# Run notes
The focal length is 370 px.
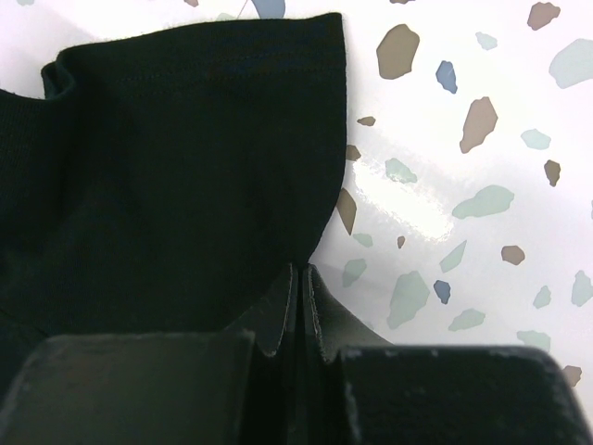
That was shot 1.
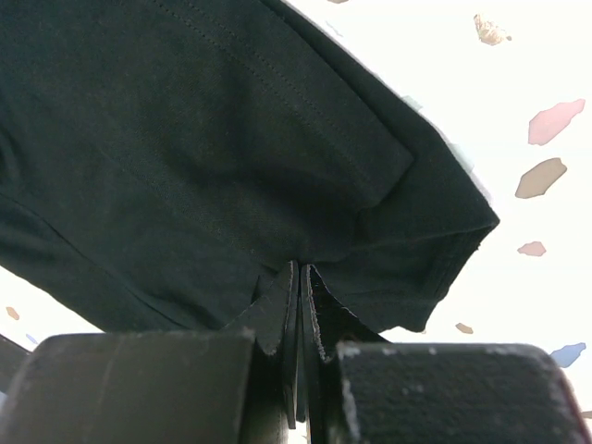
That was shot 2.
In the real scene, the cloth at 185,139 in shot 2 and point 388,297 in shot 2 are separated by 0.127 meters, point to point.
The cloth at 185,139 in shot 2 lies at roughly 0.168 meters from the camera.
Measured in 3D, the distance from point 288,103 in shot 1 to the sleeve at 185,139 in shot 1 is 0.041 meters.
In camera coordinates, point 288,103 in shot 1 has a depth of 0.134 meters.
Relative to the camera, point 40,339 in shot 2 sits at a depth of 0.334 meters.
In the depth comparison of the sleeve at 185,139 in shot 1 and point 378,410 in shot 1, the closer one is point 378,410 in shot 1.
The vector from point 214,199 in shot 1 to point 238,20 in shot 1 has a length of 0.065 meters.
